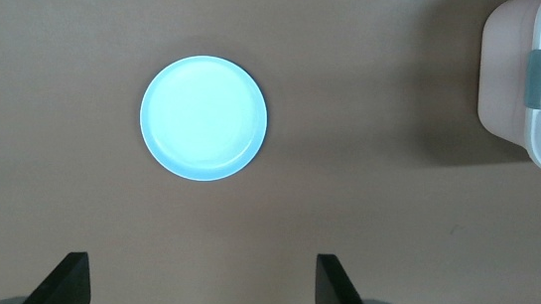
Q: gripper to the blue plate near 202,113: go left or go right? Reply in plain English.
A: Relative to my fingers, the blue plate near 202,113 is on my left.
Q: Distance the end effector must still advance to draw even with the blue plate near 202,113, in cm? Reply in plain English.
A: Along the tool axis, the blue plate near 202,113 sits beyond the tool tip by 41.9 centimetres.
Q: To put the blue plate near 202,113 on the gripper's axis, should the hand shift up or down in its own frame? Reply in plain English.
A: In the gripper's own frame, pointing straight at the blue plate near 202,113 requires the gripper to move up.
